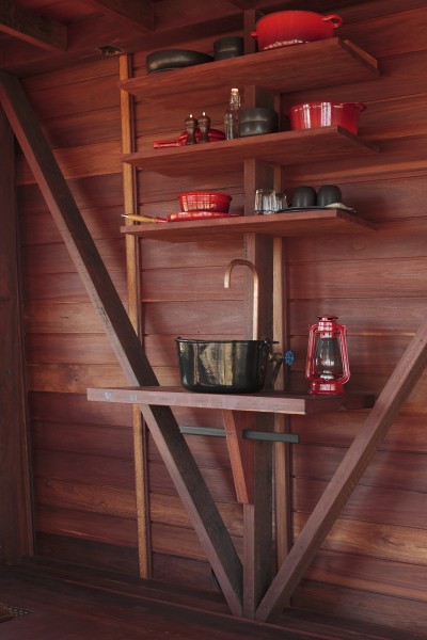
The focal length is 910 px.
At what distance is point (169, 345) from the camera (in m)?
3.72

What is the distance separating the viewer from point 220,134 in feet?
10.9

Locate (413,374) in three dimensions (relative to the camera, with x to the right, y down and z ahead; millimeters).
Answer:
(638, 175, 2912)

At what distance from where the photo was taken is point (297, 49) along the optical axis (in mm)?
2893

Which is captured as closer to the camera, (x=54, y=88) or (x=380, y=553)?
(x=380, y=553)

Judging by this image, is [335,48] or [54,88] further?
[54,88]

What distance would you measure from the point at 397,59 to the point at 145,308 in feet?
4.62

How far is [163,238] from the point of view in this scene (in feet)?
11.4

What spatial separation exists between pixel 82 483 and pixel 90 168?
54.7 inches

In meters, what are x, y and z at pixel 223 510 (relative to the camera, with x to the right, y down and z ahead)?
(0.04, 0.75, 3.60)

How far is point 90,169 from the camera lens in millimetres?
3939

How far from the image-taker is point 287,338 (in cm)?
338

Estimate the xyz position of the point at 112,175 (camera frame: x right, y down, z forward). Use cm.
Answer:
(-43, -61, 387)

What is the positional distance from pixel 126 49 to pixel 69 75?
0.39 m

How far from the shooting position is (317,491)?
3344 millimetres

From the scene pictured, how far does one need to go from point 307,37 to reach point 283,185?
59 centimetres

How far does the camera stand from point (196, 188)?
11.9 feet

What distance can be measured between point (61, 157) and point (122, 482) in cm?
145

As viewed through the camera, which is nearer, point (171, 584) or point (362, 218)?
point (362, 218)

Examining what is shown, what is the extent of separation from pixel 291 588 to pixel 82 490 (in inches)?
49.2

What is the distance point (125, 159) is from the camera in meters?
3.28
